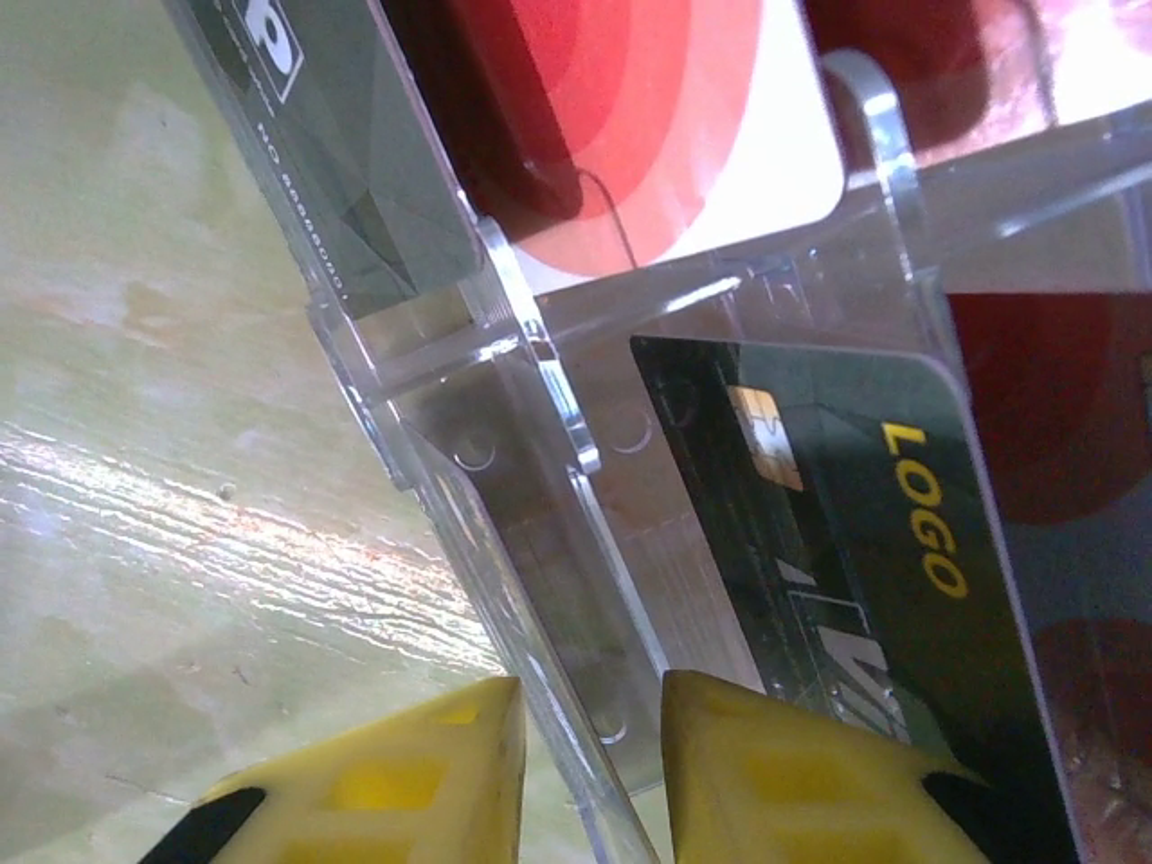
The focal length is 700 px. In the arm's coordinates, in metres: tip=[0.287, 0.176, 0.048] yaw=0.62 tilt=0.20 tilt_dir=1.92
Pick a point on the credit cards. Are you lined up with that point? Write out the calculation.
Credit cards: at (846, 522)
Spot straight below the gripper: (580, 582)
Error right in the picture ≈ 0.024 m
Error up in the picture ≈ 0.032 m
Picture right, in the arm's axes = (cos(yaw), sin(yaw)) = (cos(0.62), sin(0.62)) = (0.814, 0.581)
Picture up, in the arm's axes = (-sin(yaw), cos(yaw)) = (-0.581, 0.814)
Move = error right · picture right + error up · picture up = 0.024 · (0.814, 0.581) + 0.032 · (-0.581, 0.814) = (0.001, 0.040) m
New position = tip + move = (0.287, 0.176) + (0.001, 0.040) = (0.288, 0.216) m
Distance to move = √(0.001² + 0.040²) = 0.040 m
Lined up (within 0.02 m)? 0.040 ≥ 0.02, so no
